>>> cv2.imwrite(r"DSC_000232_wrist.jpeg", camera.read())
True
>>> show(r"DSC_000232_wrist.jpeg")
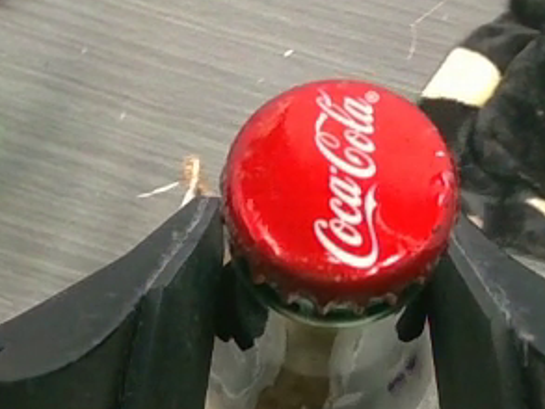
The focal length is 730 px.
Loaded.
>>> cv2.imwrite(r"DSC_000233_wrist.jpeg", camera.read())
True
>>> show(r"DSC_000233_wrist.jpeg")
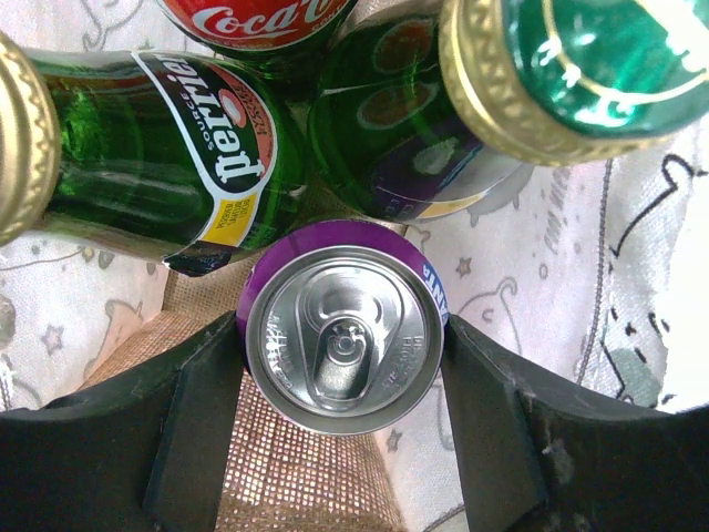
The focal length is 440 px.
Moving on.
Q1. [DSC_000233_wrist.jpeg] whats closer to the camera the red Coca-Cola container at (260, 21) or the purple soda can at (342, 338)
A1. The red Coca-Cola container

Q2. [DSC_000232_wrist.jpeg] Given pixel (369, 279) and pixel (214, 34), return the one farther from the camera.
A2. Pixel (214, 34)

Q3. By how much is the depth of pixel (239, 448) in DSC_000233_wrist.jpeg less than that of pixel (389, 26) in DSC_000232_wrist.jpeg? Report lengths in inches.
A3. 14 in

